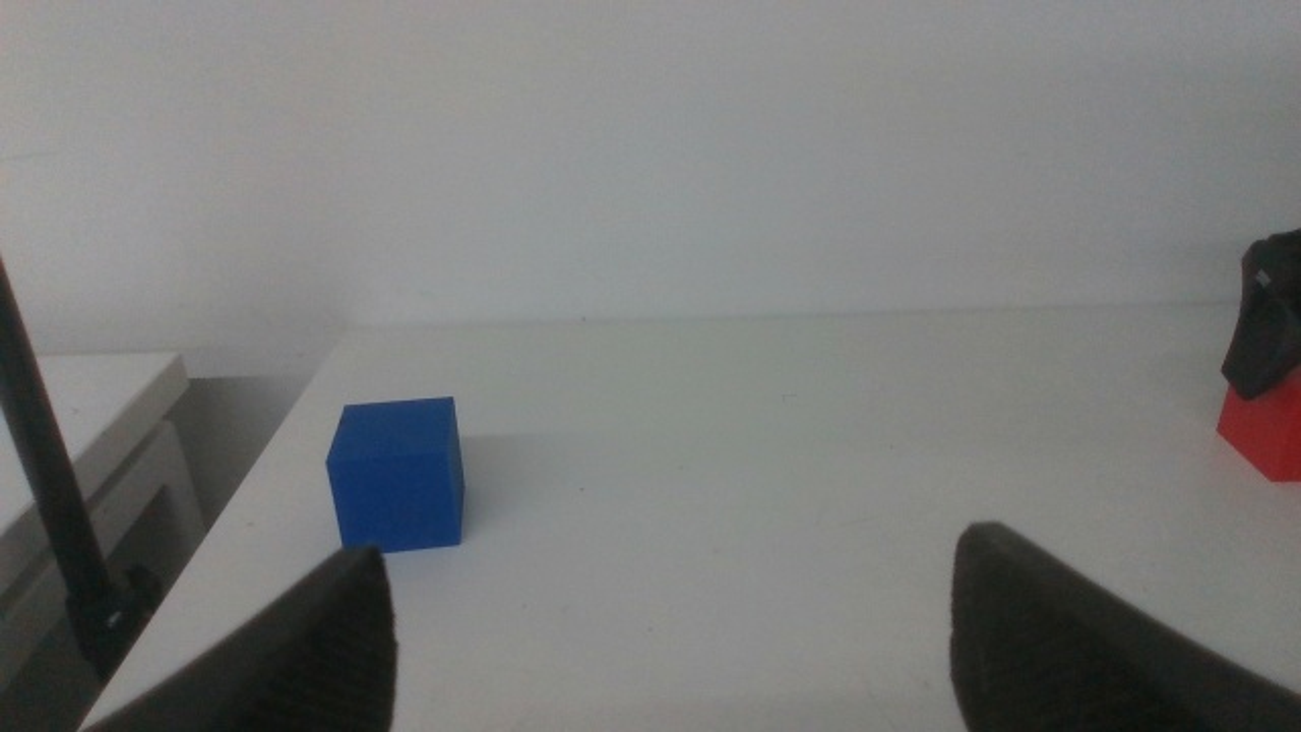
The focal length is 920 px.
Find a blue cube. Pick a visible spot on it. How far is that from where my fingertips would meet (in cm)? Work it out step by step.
Where the fingertips would meet: at (689, 591), depth: about 11.9 cm
Blue cube: at (397, 472), depth: about 40.0 cm
Forward = object depth - fingertip depth = 40.0 - 11.9 = 28.1 cm
Right of the fingertips: about -11.8 cm
Down from the fingertips: about 1.6 cm
Distance = sqrt(forward^2 + right^2 + down^2) = sqrt(28.1^2 + (-11.8)^2 + 1.6^2) = 30.5 cm
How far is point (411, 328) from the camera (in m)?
0.663
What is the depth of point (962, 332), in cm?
62.1
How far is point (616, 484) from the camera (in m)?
0.469
